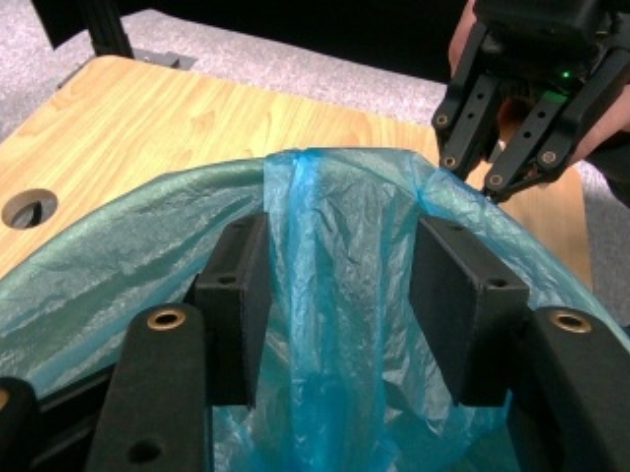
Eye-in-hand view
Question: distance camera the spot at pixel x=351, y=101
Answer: Roughly 1.425 m.

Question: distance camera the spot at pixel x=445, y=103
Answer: Roughly 0.210 m.

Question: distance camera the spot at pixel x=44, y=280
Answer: Roughly 0.136 m.

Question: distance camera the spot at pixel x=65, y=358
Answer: Roughly 0.130 m.

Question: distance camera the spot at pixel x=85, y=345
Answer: Roughly 0.133 m.

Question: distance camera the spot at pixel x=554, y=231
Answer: Roughly 0.414 m.

